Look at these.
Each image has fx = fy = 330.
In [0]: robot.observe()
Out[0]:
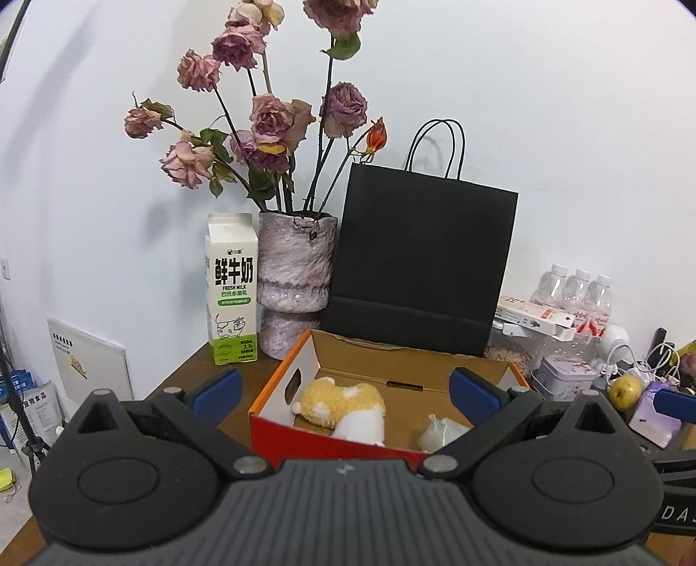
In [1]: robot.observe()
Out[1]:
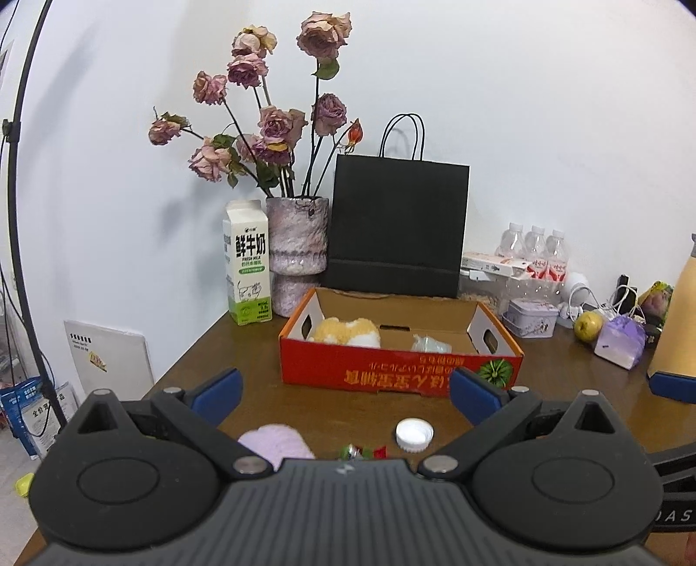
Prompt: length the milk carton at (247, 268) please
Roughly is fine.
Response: about 24 cm

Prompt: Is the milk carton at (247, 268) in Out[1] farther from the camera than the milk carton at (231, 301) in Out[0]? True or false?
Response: true

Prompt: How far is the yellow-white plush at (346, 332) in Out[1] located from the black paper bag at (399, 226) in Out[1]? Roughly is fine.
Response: about 23 cm

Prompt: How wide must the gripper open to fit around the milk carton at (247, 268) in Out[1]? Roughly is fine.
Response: about 8 cm

